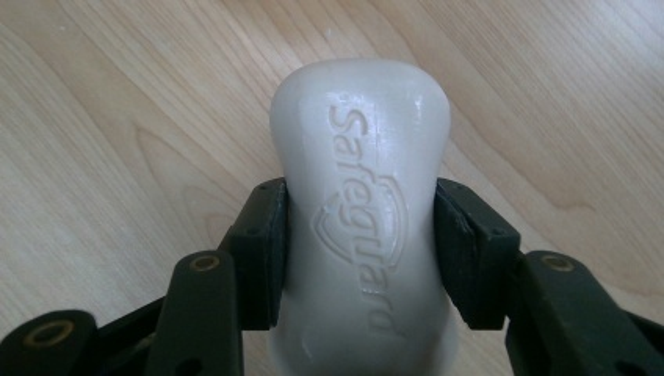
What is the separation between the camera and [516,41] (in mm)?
155

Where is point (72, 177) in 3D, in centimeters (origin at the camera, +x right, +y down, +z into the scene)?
(-10.5, -0.4, 13.7)

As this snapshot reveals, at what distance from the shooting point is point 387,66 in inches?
3.41

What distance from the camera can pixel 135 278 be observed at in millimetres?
136

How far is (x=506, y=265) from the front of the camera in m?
0.071

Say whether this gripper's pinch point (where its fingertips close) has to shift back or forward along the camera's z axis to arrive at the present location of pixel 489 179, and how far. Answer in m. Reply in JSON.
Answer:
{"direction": "forward", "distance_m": 0.037}

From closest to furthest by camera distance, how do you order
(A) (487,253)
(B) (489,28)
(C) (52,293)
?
(A) (487,253) < (C) (52,293) < (B) (489,28)

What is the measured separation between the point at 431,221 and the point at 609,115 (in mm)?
128

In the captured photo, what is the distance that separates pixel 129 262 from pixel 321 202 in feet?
0.323

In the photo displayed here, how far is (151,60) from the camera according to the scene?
0.142m

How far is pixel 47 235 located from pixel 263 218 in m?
0.116

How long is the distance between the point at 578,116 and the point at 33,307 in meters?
0.245

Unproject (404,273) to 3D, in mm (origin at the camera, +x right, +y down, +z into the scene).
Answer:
(18, 21, 83)

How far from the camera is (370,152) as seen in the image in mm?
84

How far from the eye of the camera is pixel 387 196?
0.275 ft

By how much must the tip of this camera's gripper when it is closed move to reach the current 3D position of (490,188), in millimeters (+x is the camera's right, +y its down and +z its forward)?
(61, -6, 37)

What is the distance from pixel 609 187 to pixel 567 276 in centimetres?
12.3

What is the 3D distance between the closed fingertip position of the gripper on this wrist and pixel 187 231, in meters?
0.074

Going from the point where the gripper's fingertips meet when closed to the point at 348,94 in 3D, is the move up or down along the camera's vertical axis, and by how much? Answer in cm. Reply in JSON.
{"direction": "up", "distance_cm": 2.9}

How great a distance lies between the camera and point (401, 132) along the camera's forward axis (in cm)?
8.4

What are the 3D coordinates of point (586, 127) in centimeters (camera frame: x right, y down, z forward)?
(11.6, -2.7, 15.4)

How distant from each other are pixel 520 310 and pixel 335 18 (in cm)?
13.3

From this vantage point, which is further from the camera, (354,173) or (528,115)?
(528,115)

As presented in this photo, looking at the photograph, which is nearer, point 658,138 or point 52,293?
point 52,293

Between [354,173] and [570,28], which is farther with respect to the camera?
[570,28]

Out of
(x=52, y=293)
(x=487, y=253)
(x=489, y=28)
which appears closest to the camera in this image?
(x=487, y=253)

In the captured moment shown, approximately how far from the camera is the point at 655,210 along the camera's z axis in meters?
0.154
